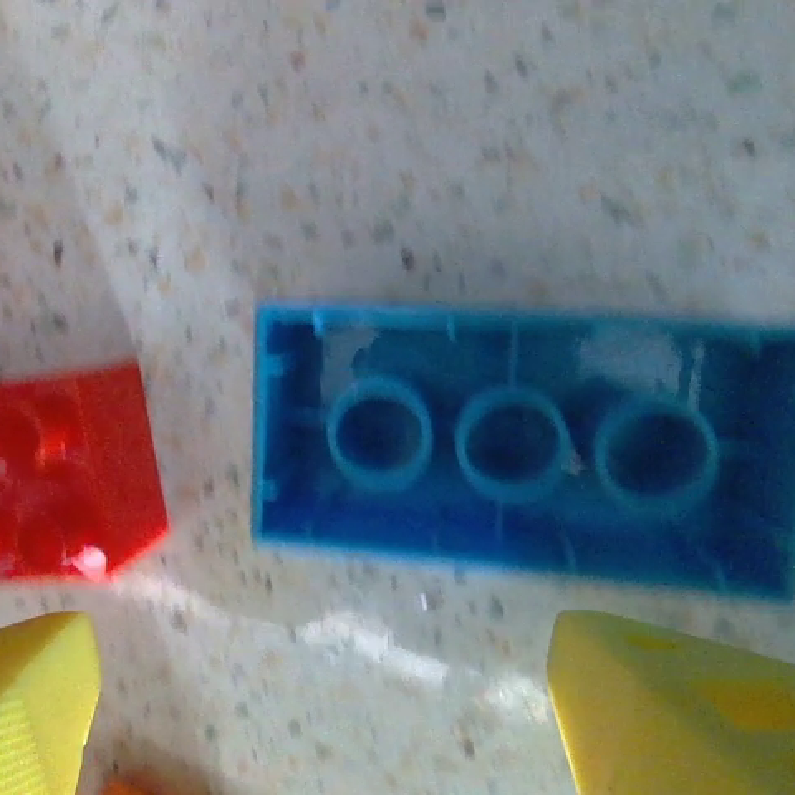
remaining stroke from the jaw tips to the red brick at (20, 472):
1.5 centimeters
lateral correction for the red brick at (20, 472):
Left: 4.6 centimeters
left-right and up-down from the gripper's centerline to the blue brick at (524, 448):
Right: 2.5 centimeters, then up: 3.2 centimeters
